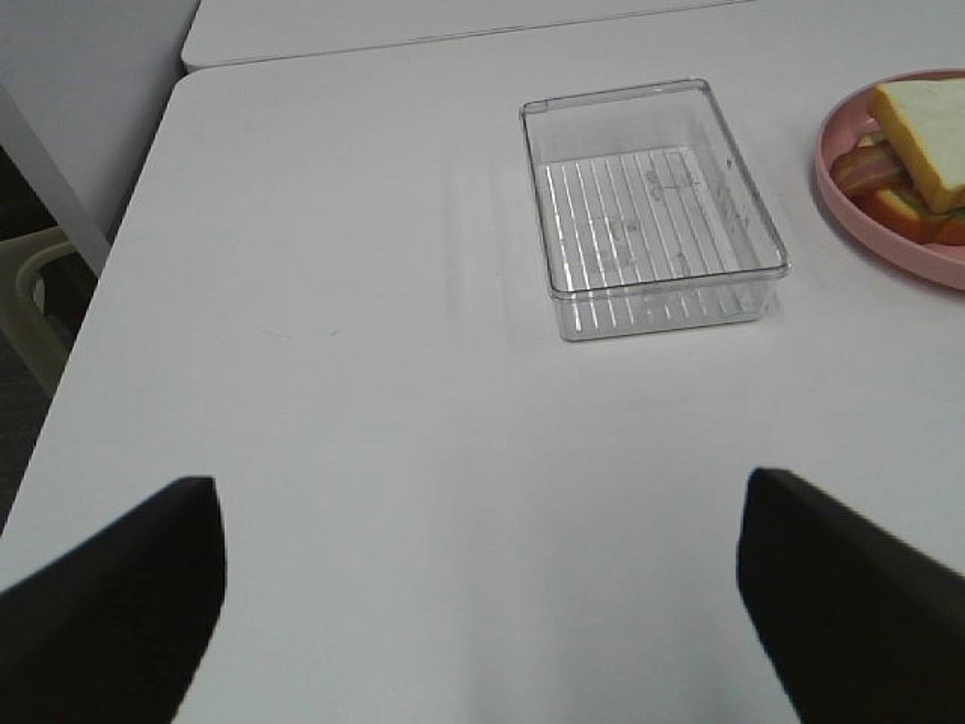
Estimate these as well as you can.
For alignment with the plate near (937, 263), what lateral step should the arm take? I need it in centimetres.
26.5 to the right

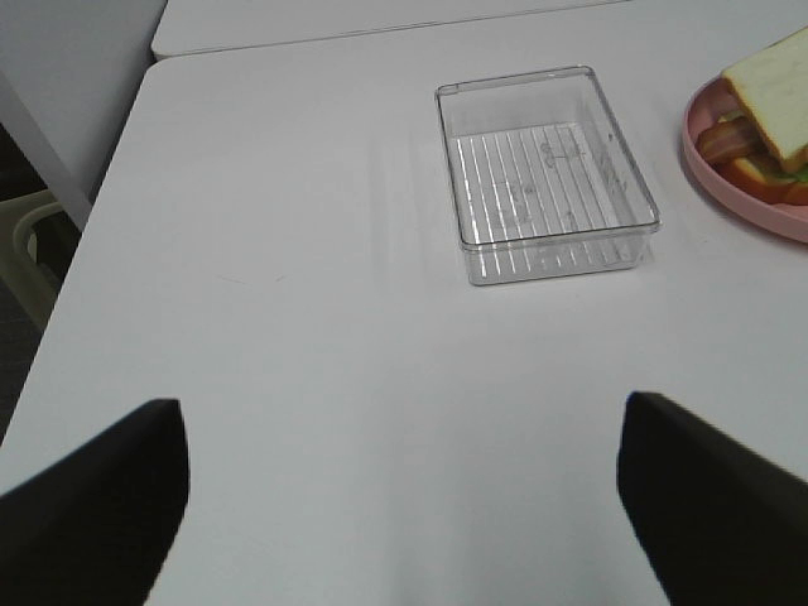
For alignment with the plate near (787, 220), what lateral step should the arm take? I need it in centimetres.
26.6 to the right

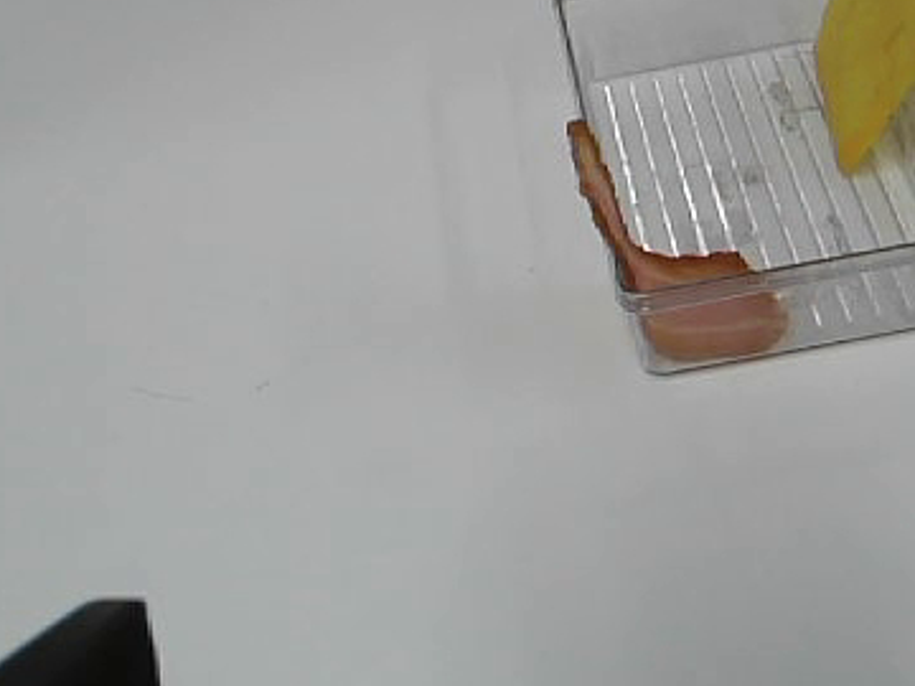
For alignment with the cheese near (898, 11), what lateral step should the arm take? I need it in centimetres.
13.2 to the right

